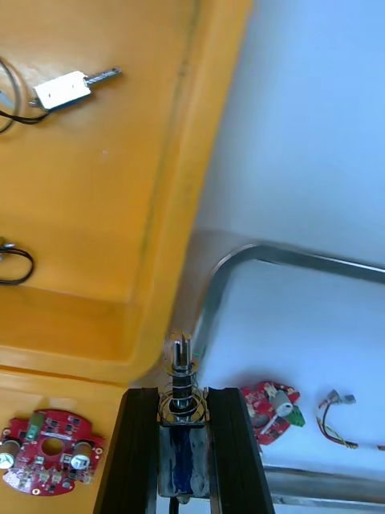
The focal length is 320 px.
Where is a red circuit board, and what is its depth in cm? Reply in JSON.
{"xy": [31, 470], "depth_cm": 28.5}
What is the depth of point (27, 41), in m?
0.189
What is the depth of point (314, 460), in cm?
33.3
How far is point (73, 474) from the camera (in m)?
0.292
